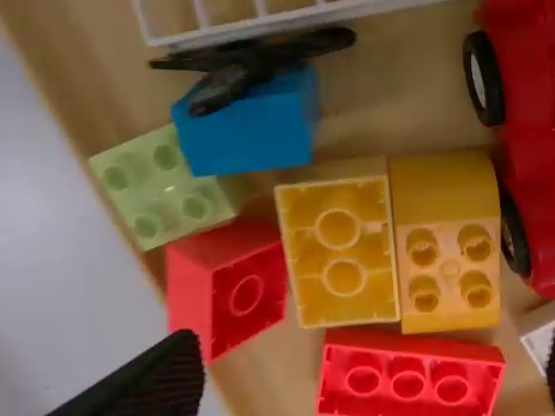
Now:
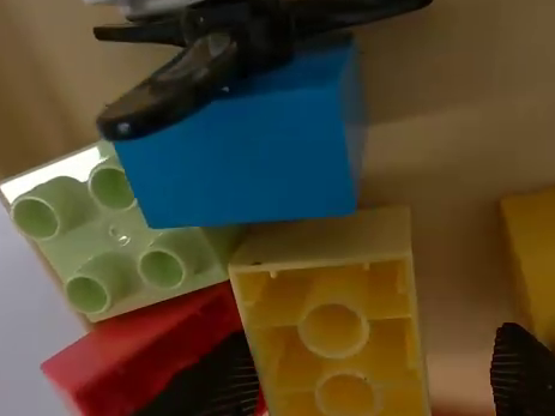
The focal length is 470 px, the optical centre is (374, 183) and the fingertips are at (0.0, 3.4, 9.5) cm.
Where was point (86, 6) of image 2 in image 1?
[146, 48]
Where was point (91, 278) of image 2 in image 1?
[149, 217]
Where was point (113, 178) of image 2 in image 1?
[166, 150]
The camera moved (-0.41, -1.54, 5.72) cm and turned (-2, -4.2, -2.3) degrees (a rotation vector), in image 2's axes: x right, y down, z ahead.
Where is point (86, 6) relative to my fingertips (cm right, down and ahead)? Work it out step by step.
In image 1: (146, 48)
Lens distortion: small
Corrected for the turn = (146, 48) rotated by (2, 4.2, 2.3) degrees = (191, 26)
Disparity in x = 191 - 86 = 105 px
Pixels from centre = 191 - 374 = -183 px
Depth = (focal length * move right - pixels from centre * move ahead) / disparity = (470 * (-0.41) - (-183) * 5.72) / 105 = (-192.7 - (-1046.76)) / 105 = 854.06 / 105 = 8.1 cm
Right of the camera = (x - centre x) * depth / focal length = (86 - 374) * 8.1 / 470 = -5.0 cm
Down from the camera = (y - centre y) * depth / focal length = (6 - 183) * 8.1 / 470 = -3.1 cm
From the fingertips = (right, down, depth) - fingertips = (-5.0, -3.1, 8.1) - (0.0, 3.4, 9.5) = (-5.0, -6.5, -1.4) cm
Between the fingers? no
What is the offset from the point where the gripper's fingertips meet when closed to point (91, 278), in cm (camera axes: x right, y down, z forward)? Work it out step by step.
In image 1: (149, 217)
Lens distortion: small
Corrected for the turn = (149, 217) rotated by (2, 4.2, 2.3) degrees = (189, 192)
Disparity in x = 189 - 91 = 98 px
Pixels from centre = 189 - 374 = -185 px
Depth = (focal length * move right - pixels from centre * move ahead) / disparity = (470 * (-0.41) - (-185) * 5.72) / 98 = (-192.7 - (-1058.2)) / 98 = 865.5 / 98 = 8.8 cm
Right of the camera = (x - centre x) * depth / focal length = (91 - 374) * 8.8 / 470 = -5.3 cm
Down from the camera = (y - centre y) * depth / focal length = (278 - 183) * 8.8 / 470 = 1.8 cm
From the fingertips = (right, down, depth) - fingertips = (-5.3, 1.8, 8.8) - (0.0, 3.4, 9.5) = (-5.3, -1.6, -0.7) cm
Between the fingers? no
